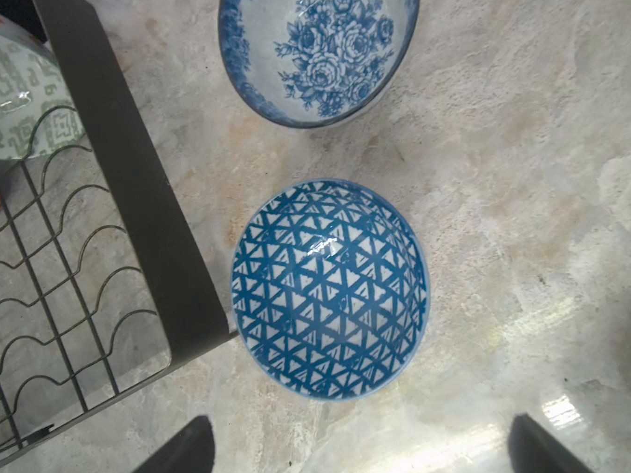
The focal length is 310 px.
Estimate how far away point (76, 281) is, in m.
0.27
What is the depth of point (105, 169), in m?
0.19
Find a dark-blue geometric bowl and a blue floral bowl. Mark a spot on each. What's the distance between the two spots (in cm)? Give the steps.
Dark-blue geometric bowl: pixel (330, 290), depth ≈ 22.5 cm
Blue floral bowl: pixel (320, 48), depth ≈ 22.0 cm
Difference across the image ≈ 16.0 cm
Depth difference = 22.5 - 22.0 = 0.5 cm
Straight-line distance = √(difference across the image² + depth difference²) = √(16.0² + 0.5²) = 16.0 cm
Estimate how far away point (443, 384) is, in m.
0.22
